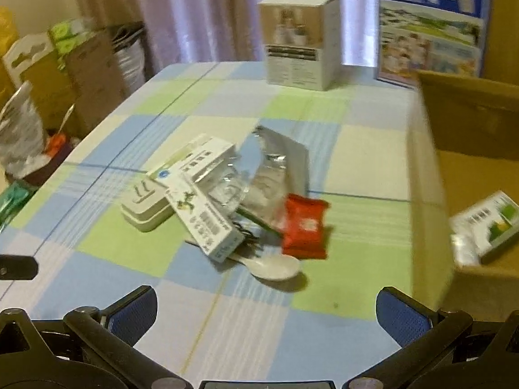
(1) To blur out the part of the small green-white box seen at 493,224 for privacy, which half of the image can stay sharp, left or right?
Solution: Left
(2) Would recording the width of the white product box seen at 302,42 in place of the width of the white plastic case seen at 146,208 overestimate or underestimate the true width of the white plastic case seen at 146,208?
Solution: Overestimate
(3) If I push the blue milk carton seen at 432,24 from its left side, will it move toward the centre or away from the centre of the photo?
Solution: Away from the centre
